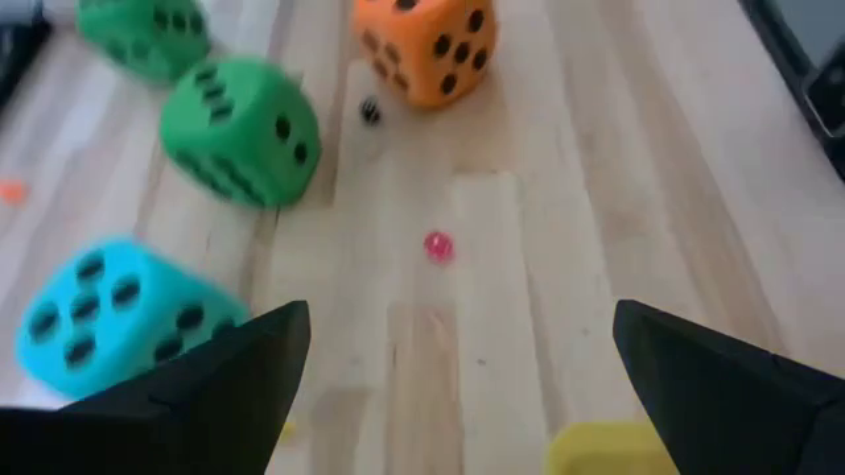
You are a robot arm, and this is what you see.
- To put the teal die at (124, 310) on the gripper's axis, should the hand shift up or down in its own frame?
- down
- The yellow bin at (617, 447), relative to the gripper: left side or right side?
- right
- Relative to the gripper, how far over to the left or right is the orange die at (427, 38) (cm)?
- 1.0cm to the left
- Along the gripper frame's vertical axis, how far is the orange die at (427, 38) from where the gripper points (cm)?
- 8.5cm up
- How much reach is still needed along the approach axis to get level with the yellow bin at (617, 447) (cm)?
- 6.7cm
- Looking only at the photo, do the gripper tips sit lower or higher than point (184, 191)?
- lower
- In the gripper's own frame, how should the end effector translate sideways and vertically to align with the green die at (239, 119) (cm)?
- 12.7cm to the left, 3.6cm up
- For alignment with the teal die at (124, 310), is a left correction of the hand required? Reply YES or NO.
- YES
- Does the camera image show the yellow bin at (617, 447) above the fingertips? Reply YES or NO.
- NO
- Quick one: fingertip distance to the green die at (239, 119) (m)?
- 0.221m
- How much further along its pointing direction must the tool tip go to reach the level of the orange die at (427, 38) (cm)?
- 21.4cm
